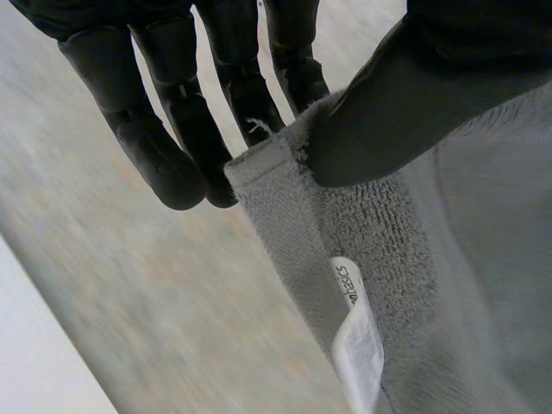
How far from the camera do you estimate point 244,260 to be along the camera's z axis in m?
0.576

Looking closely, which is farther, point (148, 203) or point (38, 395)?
point (148, 203)

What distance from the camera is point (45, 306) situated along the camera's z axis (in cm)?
52.7

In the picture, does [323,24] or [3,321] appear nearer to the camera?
[3,321]

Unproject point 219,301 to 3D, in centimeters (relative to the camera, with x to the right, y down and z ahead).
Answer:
(-9.5, 15.3, 56.3)

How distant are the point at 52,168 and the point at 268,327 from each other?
457 millimetres

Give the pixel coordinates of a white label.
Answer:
(354, 336)

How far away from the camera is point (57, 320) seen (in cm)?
53.6

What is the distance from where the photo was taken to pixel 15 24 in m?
0.598

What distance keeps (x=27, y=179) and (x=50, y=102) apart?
0.142 m

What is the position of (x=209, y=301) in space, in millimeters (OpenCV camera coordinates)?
(-112, 152, 562)

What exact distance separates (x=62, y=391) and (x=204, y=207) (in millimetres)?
329

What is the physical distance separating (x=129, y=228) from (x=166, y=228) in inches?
2.39

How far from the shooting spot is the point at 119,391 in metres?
0.531

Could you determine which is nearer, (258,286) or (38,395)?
(38,395)

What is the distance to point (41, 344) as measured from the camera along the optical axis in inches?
18.92

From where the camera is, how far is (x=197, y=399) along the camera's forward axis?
539mm

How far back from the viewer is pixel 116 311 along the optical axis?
550mm
